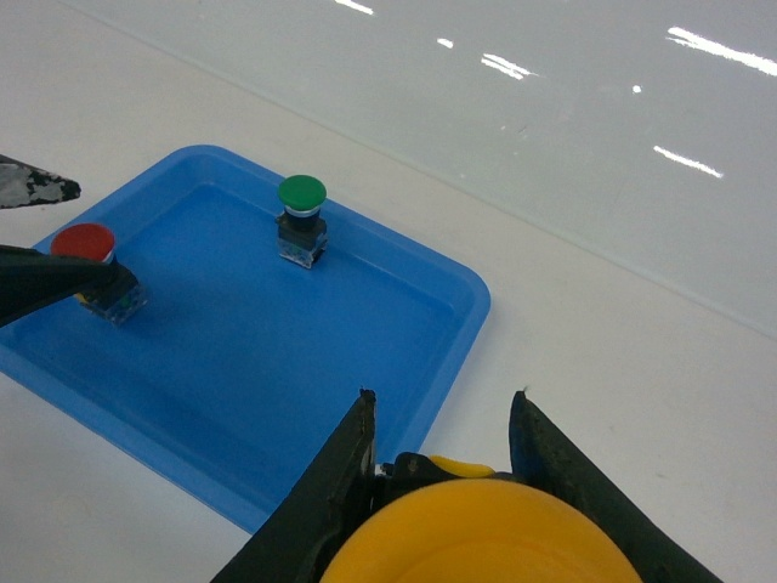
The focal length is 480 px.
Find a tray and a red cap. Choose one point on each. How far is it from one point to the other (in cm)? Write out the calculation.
Tray: at (225, 383), depth: about 35.6 cm
Red cap: at (90, 239), depth: about 32.3 cm
Difference in the image plane: about 13.0 cm
Depth difference = 35.6 - 32.3 = 3.3 cm
Total distance = sqrt(difference in the image plane^2 + depth difference^2) = sqrt(13.0^2 + 3.3^2) = 13.4 cm
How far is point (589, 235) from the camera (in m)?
0.523
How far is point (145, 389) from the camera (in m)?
0.341
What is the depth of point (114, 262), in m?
0.340
